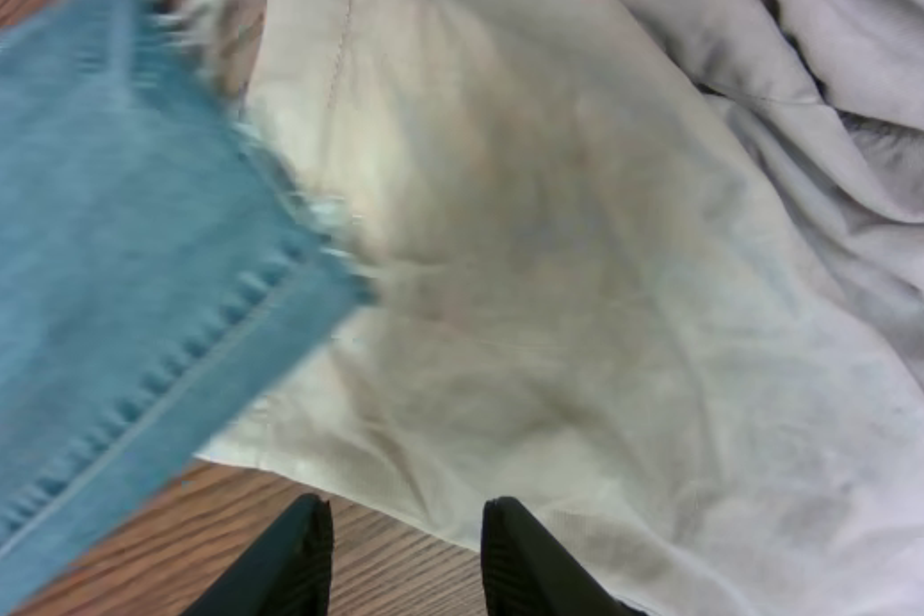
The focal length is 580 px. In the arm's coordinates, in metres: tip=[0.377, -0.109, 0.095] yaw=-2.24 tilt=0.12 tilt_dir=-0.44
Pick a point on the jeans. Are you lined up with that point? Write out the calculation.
Jeans: pixel (95, 282)
Where the gripper would land: (414, 331)
Error right in the picture ≈ -0.107 m
Error up in the picture ≈ 0.014 m
Picture right, in the arm's axes = (cos(yaw), sin(yaw)) = (cos(-2.24), sin(-2.24)) = (-0.620, -0.784)
Picture up, in the arm's axes = (-sin(yaw), cos(yaw)) = (0.784, -0.620)
Move = error right · picture right + error up · picture up = -0.107 · (-0.620, -0.784) + 0.014 · (0.784, -0.620) = (0.077, 0.075) m
New position = tip + move = (0.377, -0.109) + (0.077, 0.075) = (0.454, -0.034) m
Distance to move = √(0.077² + 0.075²) = 0.107 m
Lined up (within 0.02 m)? 0.107 ≥ 0.02, so no
